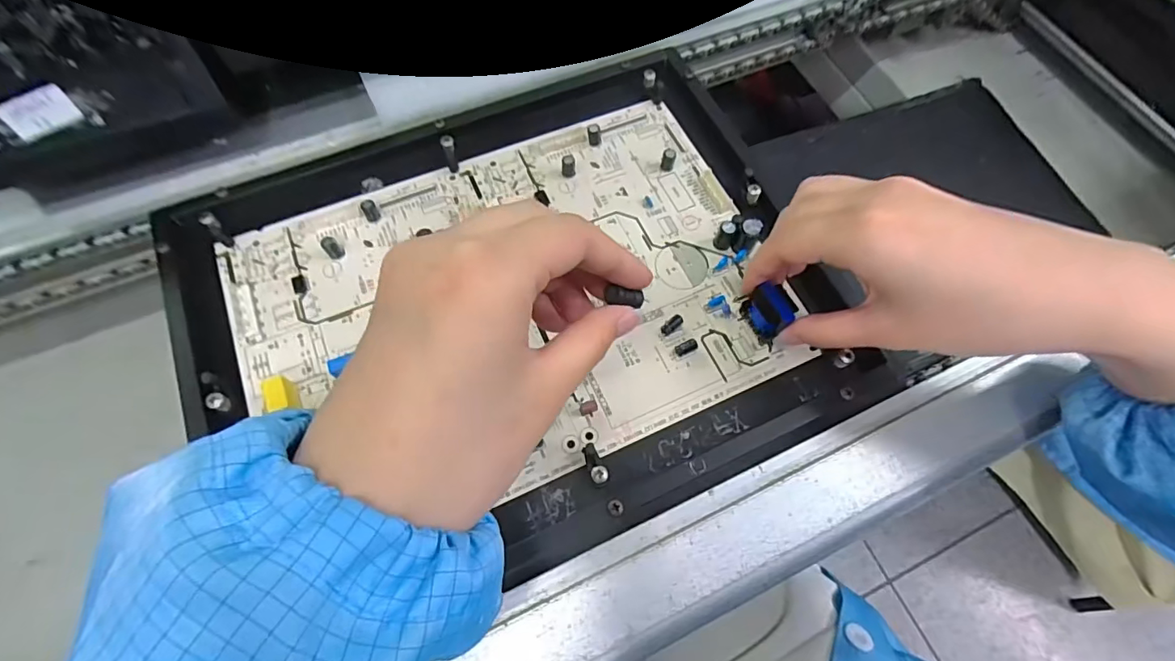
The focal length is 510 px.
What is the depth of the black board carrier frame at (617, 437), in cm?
27.6
